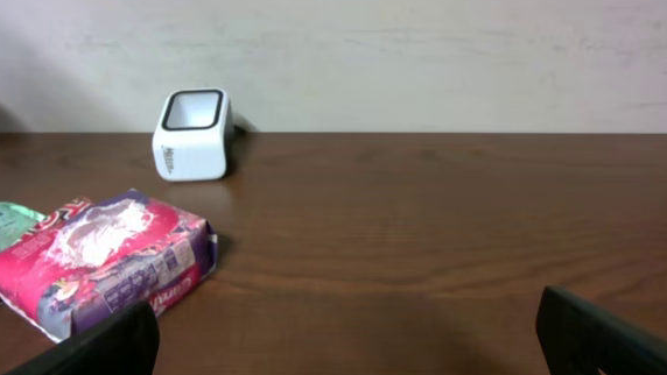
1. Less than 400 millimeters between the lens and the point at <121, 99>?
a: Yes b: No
b
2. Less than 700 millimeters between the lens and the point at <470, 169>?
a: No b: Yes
b
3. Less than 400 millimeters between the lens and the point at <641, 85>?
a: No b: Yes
a
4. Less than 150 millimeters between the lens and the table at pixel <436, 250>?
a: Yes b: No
b
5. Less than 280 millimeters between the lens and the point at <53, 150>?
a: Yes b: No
b
